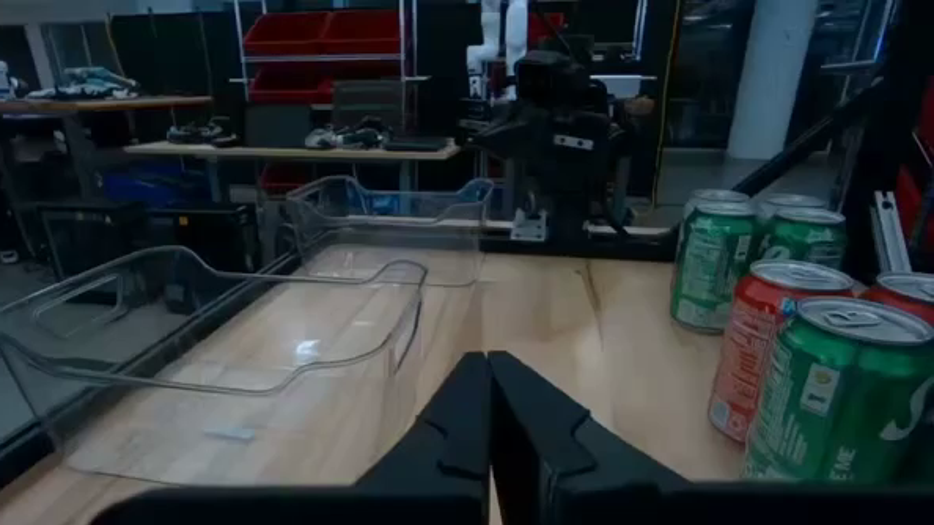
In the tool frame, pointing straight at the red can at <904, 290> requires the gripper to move down.
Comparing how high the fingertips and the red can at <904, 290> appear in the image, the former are lower.
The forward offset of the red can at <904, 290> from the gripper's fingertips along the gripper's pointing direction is 0.183 meters.
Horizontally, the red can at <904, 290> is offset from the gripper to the right.
